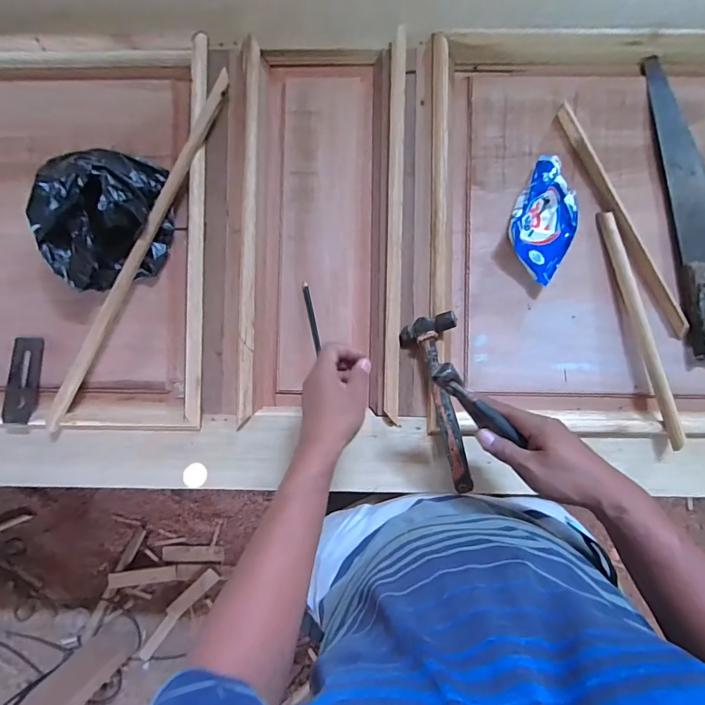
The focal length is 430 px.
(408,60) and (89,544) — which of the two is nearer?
(408,60)

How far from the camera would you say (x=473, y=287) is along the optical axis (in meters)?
0.645

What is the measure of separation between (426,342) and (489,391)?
128 millimetres

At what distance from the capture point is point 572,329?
2.047ft

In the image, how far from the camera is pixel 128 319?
0.667 m

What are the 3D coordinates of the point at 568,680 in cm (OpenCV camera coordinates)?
(12.3, 18.7, 22.7)

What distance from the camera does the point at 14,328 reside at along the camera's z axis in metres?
0.729

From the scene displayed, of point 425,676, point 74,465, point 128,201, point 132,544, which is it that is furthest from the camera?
point 132,544

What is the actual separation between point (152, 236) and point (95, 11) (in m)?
0.348

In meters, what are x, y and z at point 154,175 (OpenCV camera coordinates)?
(-0.289, -0.258, 0.660)

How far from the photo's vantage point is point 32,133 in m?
0.717

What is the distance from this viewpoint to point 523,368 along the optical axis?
2.067ft

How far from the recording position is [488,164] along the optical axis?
65.9 centimetres

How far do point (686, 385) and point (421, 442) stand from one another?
1.341 feet

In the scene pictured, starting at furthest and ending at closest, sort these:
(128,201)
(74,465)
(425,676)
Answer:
1. (74,465)
2. (128,201)
3. (425,676)

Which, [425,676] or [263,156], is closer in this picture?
[425,676]

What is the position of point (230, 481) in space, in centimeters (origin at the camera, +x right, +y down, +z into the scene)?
(-18.1, 19.6, 64.0)

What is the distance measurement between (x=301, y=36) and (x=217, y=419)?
24.06 inches

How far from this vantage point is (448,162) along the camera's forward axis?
641 mm

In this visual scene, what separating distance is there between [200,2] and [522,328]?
67.9 cm

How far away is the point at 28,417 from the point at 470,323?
2.264 feet

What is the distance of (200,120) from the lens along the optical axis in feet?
2.204

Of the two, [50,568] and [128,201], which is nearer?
[128,201]
